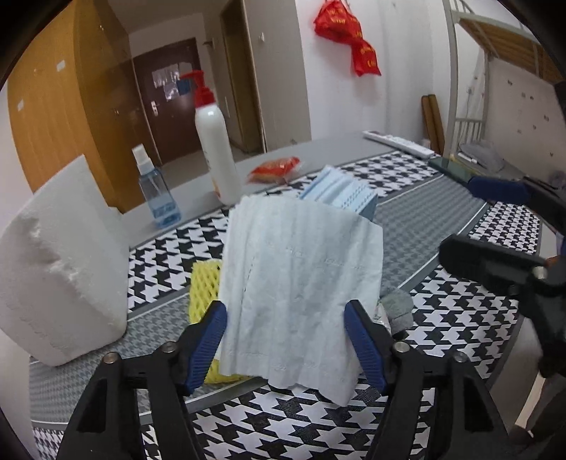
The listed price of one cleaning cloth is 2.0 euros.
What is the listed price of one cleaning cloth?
2.0 euros
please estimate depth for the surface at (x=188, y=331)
8.2 cm.
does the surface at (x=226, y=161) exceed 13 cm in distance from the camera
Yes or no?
Yes.
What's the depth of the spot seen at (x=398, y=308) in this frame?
13.6 cm.
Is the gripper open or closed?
The gripper is open.
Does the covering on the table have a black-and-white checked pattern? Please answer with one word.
Yes
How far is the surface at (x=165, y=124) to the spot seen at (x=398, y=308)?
381.7 cm.
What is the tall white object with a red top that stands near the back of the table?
It is a white pump bottle with a red dispenser.
